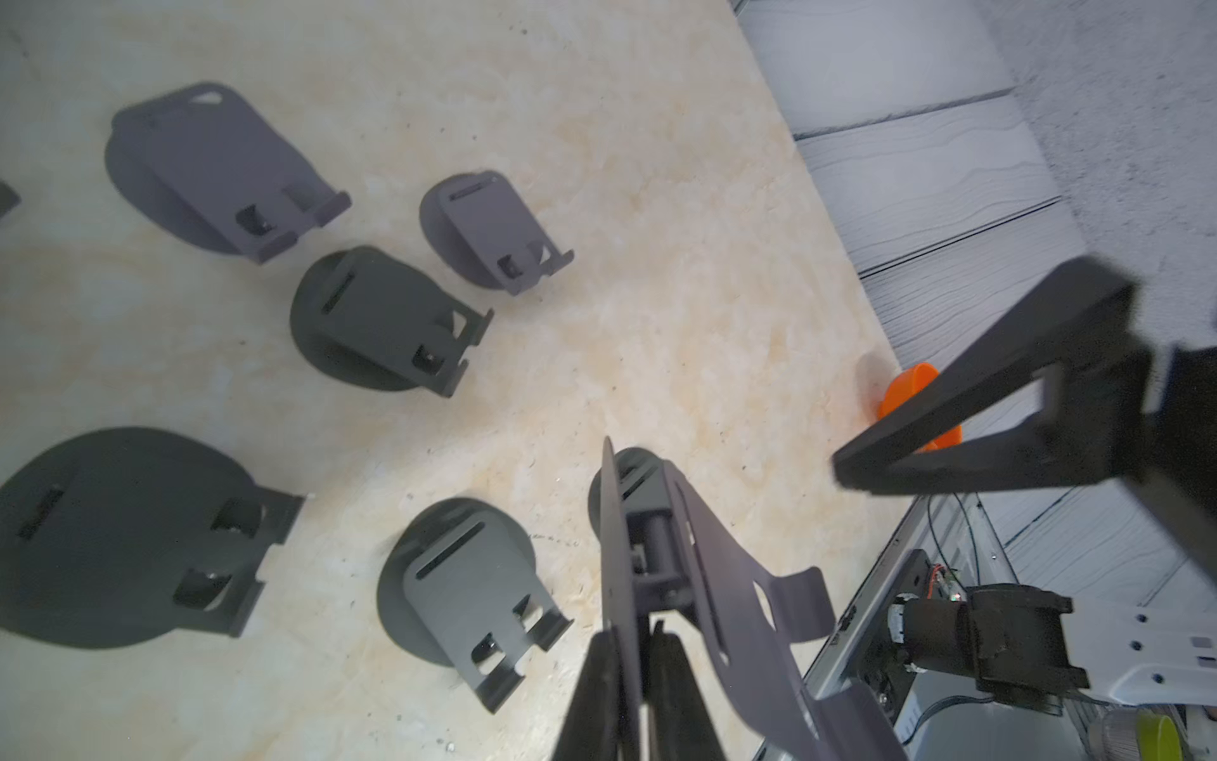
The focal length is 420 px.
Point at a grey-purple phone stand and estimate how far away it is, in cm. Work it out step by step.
Location: (200, 165)
Opposite edges: (168, 231), (267, 123)
Apparent span = sqrt((267 - 168)^2 + (231 - 123)^2) = 147 px
Physical span: about 7.2 cm
Depth = focal length * physical span / apparent span = 420 * 7.2 / 147 = 20.6 cm
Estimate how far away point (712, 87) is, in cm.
53.8
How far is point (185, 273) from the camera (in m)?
0.211
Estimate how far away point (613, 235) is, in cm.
37.8
